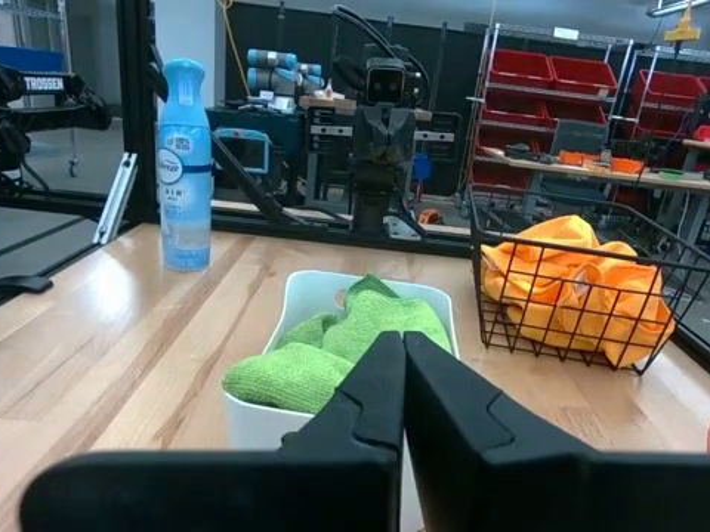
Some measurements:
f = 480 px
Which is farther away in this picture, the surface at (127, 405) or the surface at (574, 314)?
The surface at (574, 314).
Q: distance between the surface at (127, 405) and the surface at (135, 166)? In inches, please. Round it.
18 inches.
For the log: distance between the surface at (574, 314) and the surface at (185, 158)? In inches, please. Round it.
17 inches.
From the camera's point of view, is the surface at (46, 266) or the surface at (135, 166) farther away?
The surface at (135, 166).
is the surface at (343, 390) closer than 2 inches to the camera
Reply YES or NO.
NO.
